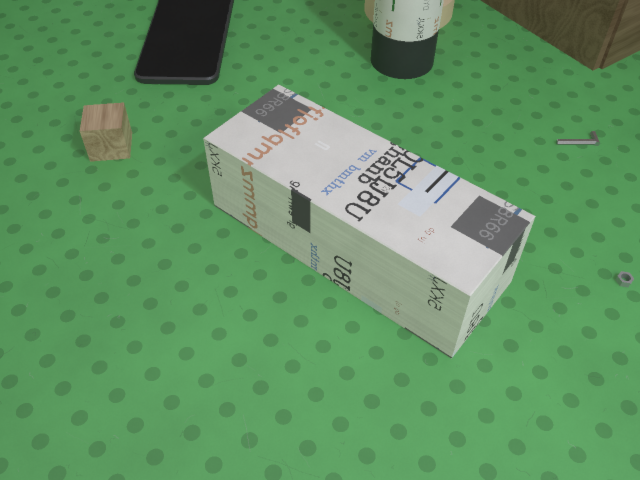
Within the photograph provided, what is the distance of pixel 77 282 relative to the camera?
1.516 feet

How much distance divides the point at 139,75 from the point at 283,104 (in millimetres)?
192

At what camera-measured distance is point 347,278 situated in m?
0.45

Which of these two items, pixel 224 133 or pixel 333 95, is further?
pixel 333 95

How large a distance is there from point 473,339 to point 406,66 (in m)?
0.28

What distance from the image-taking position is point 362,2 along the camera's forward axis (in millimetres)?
703

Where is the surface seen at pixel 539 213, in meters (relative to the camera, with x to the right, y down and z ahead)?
(0.167, -0.020, 0.507)

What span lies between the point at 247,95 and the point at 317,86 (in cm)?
6.4

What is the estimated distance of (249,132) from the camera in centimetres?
46.0

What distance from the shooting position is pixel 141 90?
23.73 inches

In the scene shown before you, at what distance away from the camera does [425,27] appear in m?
0.58

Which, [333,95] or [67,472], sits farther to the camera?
[333,95]

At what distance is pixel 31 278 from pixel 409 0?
369 millimetres

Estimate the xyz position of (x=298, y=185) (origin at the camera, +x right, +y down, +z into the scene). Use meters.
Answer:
(-0.014, -0.035, 0.427)

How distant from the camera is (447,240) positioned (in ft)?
1.30

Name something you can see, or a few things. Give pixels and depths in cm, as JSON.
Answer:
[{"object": "block", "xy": [106, 131], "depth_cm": 52.1}, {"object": "hex key", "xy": [580, 141], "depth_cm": 55.5}]

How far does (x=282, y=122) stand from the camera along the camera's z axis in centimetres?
46.8
